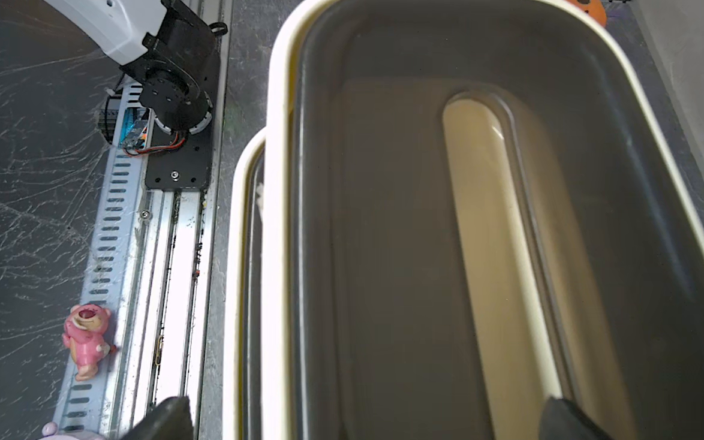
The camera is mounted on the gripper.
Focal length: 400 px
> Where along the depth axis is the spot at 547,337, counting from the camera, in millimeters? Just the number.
142
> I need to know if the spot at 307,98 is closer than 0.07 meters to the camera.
No
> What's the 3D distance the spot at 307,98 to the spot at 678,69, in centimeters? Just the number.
79.2
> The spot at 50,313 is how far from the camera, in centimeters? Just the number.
44.2
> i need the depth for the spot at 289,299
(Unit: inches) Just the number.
3.9
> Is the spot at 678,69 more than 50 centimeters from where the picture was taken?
Yes
